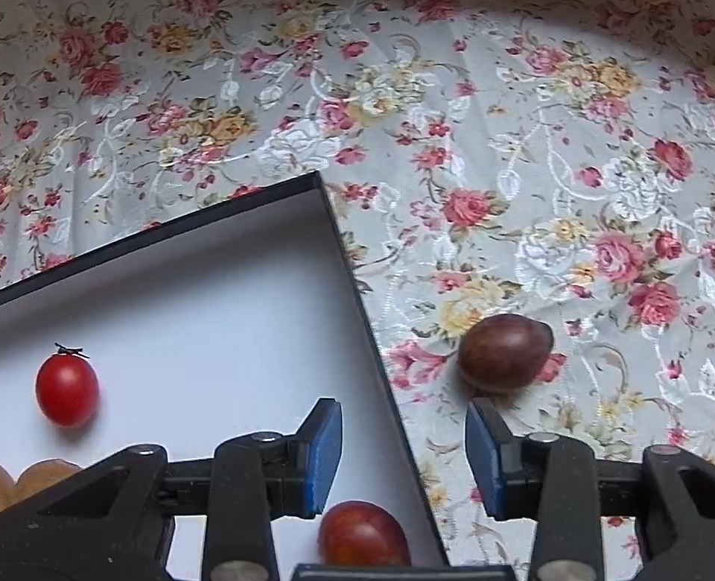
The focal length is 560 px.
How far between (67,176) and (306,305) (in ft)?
0.611

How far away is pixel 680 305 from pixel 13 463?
0.363 m

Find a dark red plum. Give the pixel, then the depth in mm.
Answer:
(363,535), 203 mm

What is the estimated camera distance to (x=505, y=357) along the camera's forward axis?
8.74 inches

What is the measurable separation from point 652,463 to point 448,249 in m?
0.194

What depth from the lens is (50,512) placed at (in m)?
0.071

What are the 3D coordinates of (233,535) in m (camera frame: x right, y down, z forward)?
(-0.018, 0.034, 0.070)

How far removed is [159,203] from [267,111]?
0.082 m

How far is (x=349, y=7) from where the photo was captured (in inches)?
12.92

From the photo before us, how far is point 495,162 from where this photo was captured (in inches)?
11.05

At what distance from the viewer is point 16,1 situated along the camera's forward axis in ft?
0.922

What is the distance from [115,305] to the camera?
271mm

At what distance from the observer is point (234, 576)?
6.1 cm

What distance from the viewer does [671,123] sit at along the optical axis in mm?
278

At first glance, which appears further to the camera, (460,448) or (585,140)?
(585,140)

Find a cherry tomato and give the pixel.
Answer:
(65,389)

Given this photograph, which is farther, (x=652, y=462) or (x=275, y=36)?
(x=275, y=36)

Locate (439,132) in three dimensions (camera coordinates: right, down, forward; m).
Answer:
(0.043, -0.085, 0.290)
